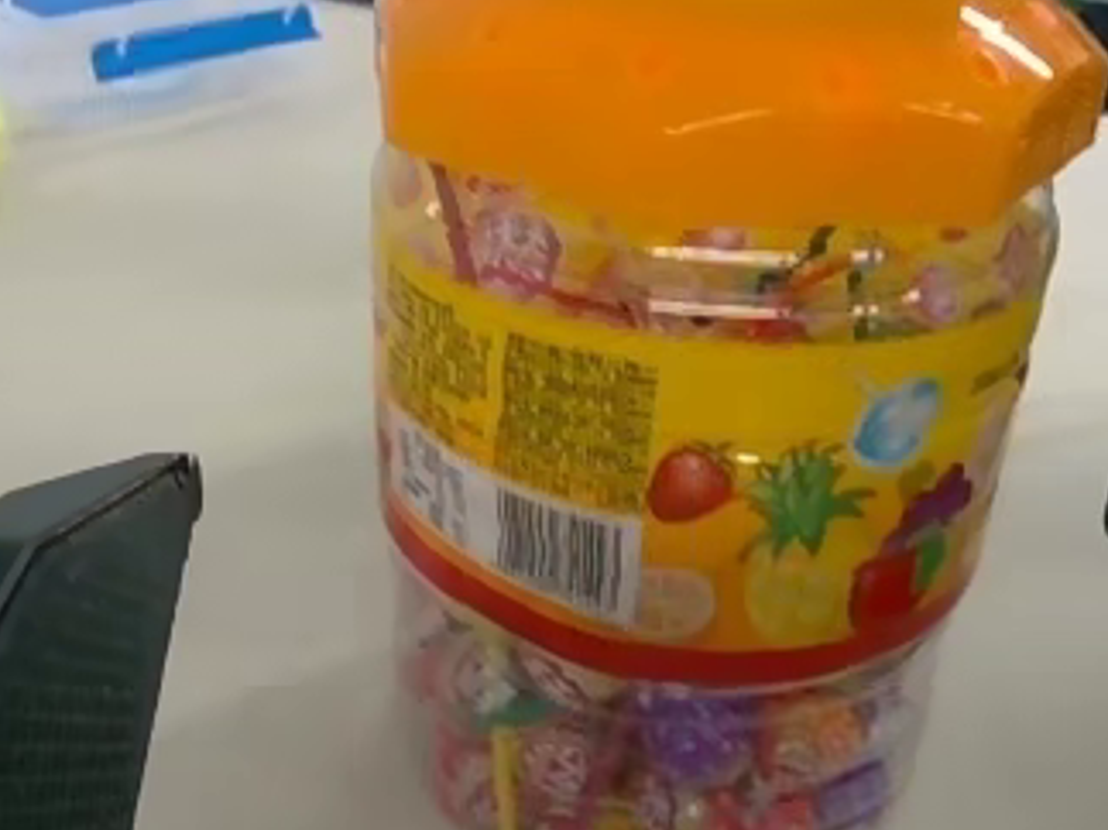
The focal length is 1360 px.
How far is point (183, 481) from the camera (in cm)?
9.8
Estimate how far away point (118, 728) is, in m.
0.082
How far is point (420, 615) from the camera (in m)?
0.265
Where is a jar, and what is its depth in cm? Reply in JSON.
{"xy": [728, 128], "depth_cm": 19.4}
